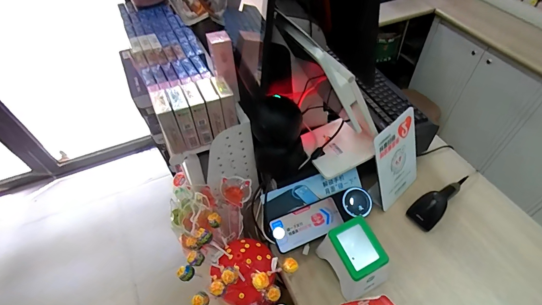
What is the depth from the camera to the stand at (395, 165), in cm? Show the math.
Edge pixels: (400, 114), (392, 205)
Actual span across the view ≈ 21.2 cm
Span in pixels = √((400 − 392)² + (205 − 114)²) = 91 px
Focal length ≈ 290 px
Depth = focal length × actual span / span in pixels = 290 × 21.2 / 91 = 67.6 cm
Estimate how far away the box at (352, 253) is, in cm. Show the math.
Edge pixels: (335, 227), (373, 288)
Actual span across the view ≈ 14.3 cm
Span in pixels = √((373 − 335)² + (288 − 227)²) = 72 px
Depth = focal length × actual span / span in pixels = 290 × 14.3 / 72 = 57.6 cm
